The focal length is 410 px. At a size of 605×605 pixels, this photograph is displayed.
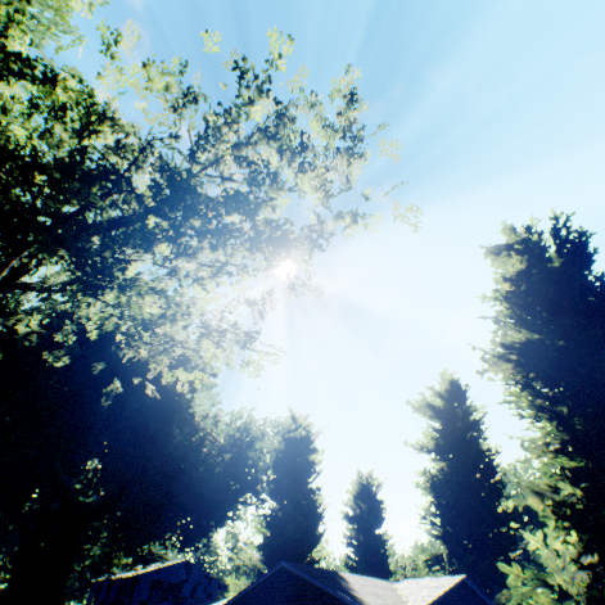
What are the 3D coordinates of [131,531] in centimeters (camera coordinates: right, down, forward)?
(-1391, 1881, 3389)

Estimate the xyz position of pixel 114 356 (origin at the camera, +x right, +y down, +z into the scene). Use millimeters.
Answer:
(-13769, 4071, 31202)

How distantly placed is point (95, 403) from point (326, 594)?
69.6ft

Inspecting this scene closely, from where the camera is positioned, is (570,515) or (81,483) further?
(81,483)

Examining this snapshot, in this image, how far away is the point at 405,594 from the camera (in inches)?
938

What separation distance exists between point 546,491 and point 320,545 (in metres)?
29.4

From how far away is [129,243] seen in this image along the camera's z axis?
6798 millimetres

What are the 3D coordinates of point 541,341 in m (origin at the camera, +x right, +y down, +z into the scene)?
(7.27, 1.19, 12.00)

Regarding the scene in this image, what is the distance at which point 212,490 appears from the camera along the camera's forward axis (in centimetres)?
3302

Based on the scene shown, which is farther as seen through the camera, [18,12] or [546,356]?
[546,356]

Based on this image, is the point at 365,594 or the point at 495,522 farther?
the point at 495,522

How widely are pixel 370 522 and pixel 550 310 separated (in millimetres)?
34358

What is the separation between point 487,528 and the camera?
1248 inches

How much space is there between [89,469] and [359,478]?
26.4m

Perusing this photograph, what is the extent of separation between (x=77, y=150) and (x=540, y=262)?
13.6 m

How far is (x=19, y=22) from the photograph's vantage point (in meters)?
8.04

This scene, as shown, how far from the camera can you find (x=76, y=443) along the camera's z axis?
28.3m

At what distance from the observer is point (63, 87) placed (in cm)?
924

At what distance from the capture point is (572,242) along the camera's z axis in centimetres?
1319

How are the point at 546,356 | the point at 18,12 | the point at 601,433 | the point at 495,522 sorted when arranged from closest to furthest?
the point at 18,12
the point at 601,433
the point at 546,356
the point at 495,522

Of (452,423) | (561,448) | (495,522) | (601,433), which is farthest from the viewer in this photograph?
(452,423)

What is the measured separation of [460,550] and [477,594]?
551cm

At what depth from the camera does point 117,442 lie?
31.2 m
